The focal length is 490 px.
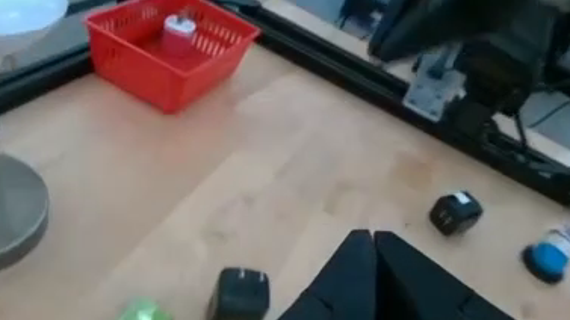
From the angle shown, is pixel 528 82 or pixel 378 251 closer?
pixel 378 251

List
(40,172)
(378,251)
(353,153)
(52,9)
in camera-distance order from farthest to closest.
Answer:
1. (353,153)
2. (40,172)
3. (52,9)
4. (378,251)

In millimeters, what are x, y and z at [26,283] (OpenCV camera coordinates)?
(-153, 74, 303)

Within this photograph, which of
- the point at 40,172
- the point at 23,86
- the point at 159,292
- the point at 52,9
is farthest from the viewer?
the point at 23,86

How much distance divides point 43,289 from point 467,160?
0.479 meters

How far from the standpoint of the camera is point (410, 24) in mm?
275

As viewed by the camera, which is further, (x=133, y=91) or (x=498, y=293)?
(x=133, y=91)

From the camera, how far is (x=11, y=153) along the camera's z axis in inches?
14.81

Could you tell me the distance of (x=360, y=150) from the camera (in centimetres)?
53.4

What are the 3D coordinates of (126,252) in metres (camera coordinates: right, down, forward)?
(-0.107, 0.063, 0.342)

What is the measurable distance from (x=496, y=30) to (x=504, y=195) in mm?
335

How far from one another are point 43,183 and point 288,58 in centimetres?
37.2

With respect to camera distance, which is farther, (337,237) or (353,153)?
(353,153)

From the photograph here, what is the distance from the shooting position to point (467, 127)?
599mm

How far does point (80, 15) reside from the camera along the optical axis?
223.7 cm

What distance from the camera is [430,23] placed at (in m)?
0.275

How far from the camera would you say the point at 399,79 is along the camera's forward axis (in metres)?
0.669

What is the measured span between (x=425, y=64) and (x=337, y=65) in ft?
0.474

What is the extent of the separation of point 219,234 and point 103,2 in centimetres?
232.2

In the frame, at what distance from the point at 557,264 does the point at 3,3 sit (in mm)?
486

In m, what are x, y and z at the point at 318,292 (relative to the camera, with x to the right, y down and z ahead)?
(0.005, 0.020, 0.075)

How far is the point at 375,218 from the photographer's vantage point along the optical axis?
1.488 feet

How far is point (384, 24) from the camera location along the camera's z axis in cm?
28.5
